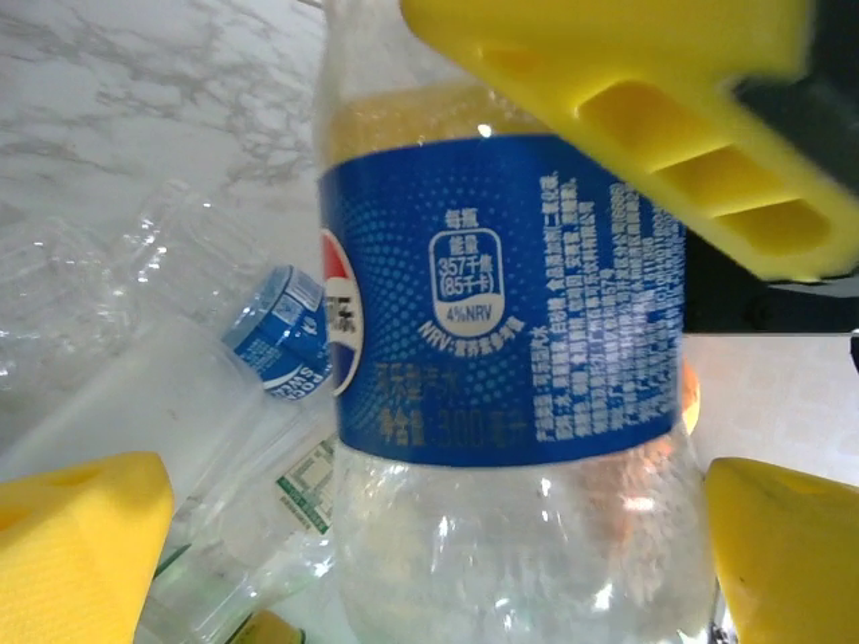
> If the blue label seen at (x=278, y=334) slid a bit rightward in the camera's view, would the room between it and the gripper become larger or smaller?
smaller
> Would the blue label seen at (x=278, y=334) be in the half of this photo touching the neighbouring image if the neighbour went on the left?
yes
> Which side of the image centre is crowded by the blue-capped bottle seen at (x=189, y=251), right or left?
left
